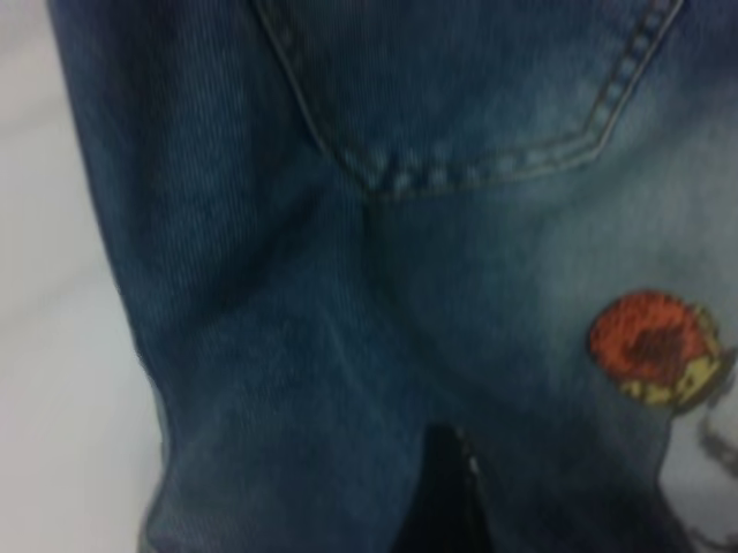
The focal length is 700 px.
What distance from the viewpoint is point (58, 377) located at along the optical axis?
0.21m

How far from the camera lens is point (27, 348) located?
21.7 centimetres

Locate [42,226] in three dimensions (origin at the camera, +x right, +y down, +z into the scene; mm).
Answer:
(-106, -19, 234)

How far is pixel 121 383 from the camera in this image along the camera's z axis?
0.21 meters

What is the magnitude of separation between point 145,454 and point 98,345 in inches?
1.50

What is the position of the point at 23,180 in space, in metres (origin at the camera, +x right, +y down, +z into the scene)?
(-0.116, -0.035, 0.241)

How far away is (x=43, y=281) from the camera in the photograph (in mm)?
226

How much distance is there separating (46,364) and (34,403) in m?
0.01

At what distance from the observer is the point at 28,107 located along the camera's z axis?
25.1 centimetres

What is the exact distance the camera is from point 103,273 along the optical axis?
0.22m

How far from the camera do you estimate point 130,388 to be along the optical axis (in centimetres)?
20.5

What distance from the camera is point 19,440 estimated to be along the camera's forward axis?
8.12 inches

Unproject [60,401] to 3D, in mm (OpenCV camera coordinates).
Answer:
(-89, 35, 208)

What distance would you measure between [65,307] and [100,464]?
2.06 inches

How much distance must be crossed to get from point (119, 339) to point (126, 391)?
0.02 m

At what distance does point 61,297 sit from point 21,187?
47 mm

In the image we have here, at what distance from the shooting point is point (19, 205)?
23.8 centimetres
